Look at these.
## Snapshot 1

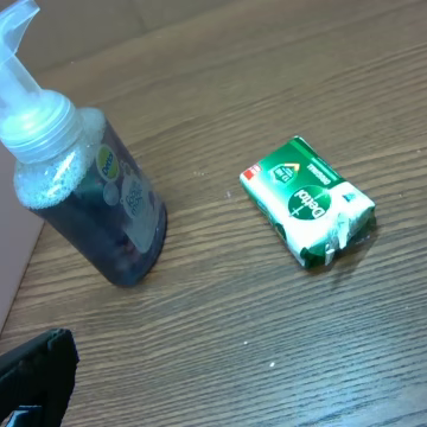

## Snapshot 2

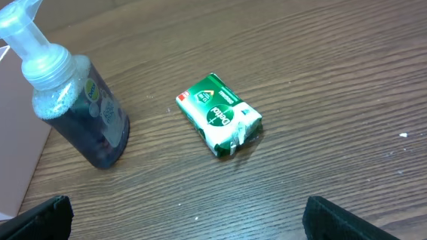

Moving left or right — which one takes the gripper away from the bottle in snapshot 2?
right
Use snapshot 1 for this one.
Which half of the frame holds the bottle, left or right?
left
